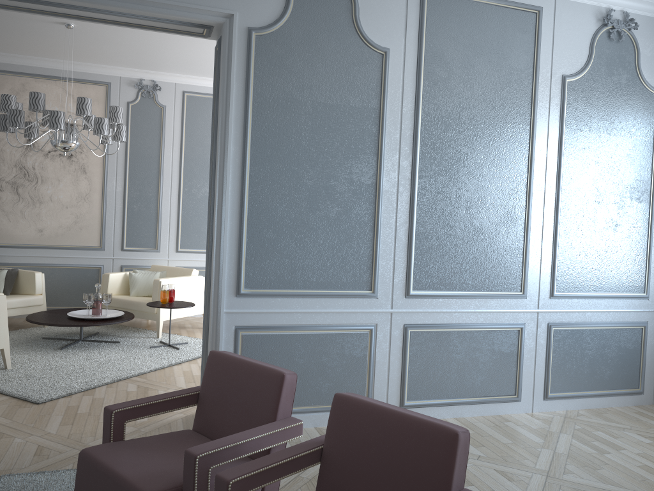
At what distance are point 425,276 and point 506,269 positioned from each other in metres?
0.57

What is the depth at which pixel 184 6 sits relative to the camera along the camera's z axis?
9.56 ft

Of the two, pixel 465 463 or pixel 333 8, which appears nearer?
pixel 465 463

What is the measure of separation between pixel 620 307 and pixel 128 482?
337 cm

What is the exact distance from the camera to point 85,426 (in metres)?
3.06

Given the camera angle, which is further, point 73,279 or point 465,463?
point 73,279

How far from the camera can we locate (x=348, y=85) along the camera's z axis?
320cm

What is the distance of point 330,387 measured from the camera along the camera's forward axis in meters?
3.23

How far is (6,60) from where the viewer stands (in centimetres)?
588

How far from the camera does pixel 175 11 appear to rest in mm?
2917

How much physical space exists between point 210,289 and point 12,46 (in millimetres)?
4092

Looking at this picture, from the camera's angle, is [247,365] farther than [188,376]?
No

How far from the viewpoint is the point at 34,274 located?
5.44 meters

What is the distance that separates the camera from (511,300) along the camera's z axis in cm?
358

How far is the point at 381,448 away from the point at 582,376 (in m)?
2.67

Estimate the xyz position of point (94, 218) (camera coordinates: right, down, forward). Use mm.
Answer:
(-2543, -189, 6203)

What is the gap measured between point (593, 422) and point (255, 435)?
2598 mm

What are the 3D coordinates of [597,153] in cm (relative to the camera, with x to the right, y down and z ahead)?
(179, -54, 374)

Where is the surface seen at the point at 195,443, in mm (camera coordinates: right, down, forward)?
(-479, 757, 2066)

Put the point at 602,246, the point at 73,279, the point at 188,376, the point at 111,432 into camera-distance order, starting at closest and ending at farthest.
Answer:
1. the point at 111,432
2. the point at 602,246
3. the point at 188,376
4. the point at 73,279

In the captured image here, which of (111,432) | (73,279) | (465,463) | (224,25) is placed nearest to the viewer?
(465,463)

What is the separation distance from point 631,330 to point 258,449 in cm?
309

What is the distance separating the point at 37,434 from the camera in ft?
9.59
